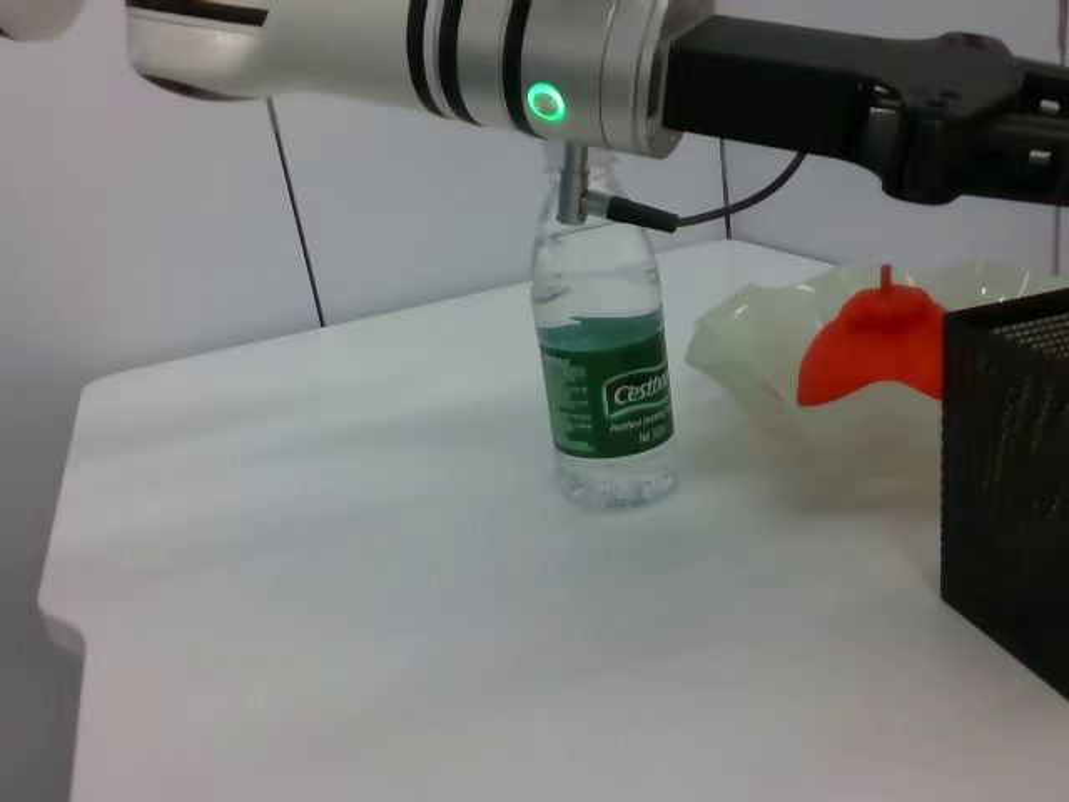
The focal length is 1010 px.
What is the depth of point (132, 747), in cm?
36.0
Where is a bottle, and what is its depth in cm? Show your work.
Location: (595, 276)
Edges: (537, 330), (662, 318)
Span in pixels = √((662 - 537)² + (330 - 318)²) = 126 px
Actual span ≈ 5.7 cm
Distance from the camera = focal length · actual span / span in pixels = 1010 · 5.7 / 126 = 45.7 cm
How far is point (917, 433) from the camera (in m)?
0.438
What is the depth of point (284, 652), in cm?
40.4
